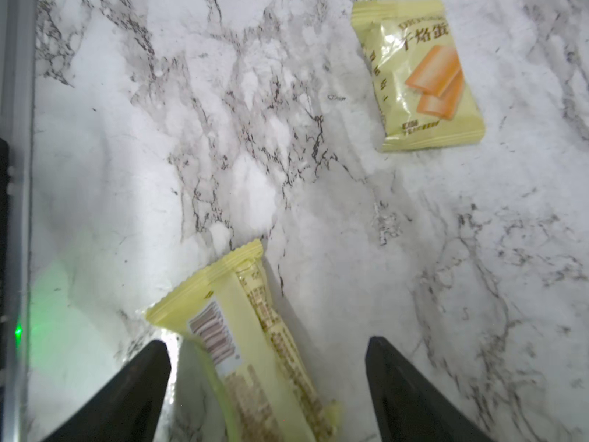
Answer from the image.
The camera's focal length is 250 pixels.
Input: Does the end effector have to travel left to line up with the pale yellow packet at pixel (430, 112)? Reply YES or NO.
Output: NO
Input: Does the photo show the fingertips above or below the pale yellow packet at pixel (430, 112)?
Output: below
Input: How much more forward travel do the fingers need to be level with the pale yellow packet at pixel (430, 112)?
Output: roughly 69 mm
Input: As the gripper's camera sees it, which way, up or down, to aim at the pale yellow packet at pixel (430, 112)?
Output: up
